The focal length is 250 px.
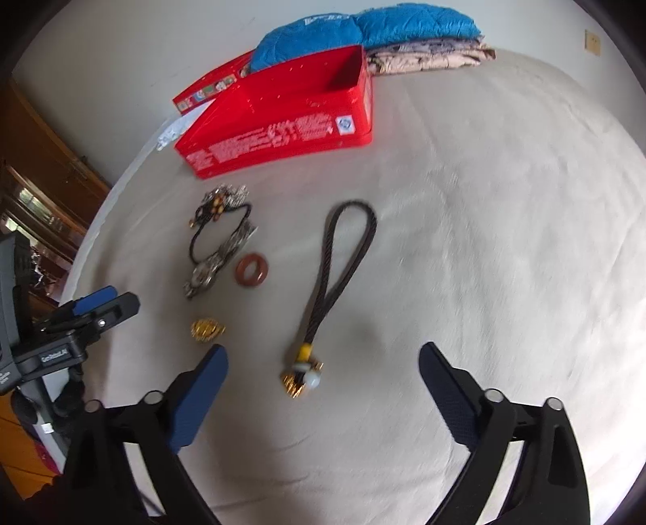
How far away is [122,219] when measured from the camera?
15.00 inches

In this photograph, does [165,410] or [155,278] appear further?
[155,278]

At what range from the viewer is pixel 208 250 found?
0.231 meters

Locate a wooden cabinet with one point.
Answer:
(44, 169)

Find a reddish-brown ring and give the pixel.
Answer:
(252, 269)

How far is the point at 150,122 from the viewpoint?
29.36 inches

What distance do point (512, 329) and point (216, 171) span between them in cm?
35.7

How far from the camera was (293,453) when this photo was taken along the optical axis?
0.127 meters

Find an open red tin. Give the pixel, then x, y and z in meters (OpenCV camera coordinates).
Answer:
(282,116), at (-0.041, -0.159, 0.210)

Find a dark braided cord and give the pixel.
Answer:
(335, 267)

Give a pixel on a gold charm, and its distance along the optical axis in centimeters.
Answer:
(303,375), 14.2 centimeters

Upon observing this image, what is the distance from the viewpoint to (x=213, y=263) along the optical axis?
21.5 centimetres

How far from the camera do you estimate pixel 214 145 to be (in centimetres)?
24.8

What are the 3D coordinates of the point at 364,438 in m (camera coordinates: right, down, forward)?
(0.024, 0.096, 0.122)

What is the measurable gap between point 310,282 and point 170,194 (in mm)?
306

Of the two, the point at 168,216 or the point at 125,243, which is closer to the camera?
the point at 168,216

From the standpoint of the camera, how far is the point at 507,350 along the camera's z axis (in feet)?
0.380

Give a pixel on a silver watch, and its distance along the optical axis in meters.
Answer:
[206, 275], 0.210 meters

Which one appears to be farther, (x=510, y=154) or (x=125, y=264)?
(x=125, y=264)

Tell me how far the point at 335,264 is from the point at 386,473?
0.146 m

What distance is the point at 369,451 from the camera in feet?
0.384

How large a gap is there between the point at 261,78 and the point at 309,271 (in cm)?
40.6

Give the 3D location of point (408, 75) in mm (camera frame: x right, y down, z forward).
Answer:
(142, -332, 295)
